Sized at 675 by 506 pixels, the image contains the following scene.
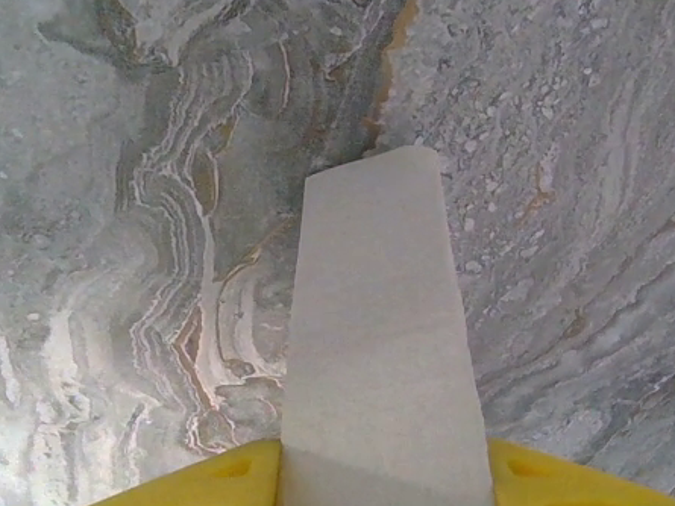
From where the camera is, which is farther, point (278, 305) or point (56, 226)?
point (278, 305)

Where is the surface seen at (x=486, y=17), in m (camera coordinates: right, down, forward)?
(0.031, -0.049, 0.121)

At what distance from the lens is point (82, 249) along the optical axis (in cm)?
14.0

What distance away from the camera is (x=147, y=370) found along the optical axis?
171 mm

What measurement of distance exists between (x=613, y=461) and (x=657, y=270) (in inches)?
5.05

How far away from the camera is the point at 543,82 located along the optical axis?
0.13 metres

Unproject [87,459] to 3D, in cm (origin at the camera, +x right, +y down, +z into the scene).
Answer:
(-7.9, 6.6, 19.2)

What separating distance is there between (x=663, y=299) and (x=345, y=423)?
0.519ft

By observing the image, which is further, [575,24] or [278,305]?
[278,305]

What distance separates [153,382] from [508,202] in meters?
0.11

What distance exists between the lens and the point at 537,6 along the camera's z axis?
0.12 metres

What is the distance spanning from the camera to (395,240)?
0.359 ft

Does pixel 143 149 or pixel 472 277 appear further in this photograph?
pixel 472 277

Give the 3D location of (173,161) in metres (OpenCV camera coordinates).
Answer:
(-0.035, -0.020, 0.130)

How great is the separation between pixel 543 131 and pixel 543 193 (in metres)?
0.02

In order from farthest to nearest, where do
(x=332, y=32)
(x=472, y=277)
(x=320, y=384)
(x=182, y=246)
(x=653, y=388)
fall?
1. (x=653, y=388)
2. (x=472, y=277)
3. (x=182, y=246)
4. (x=332, y=32)
5. (x=320, y=384)

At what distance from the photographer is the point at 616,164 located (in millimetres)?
154

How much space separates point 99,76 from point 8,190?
0.109 ft

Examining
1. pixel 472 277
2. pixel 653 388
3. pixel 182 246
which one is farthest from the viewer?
pixel 653 388

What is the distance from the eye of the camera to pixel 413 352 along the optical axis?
0.295ft

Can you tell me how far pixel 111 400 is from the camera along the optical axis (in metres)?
0.18

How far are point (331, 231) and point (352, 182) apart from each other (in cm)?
1.5

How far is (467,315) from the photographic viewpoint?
0.18 metres
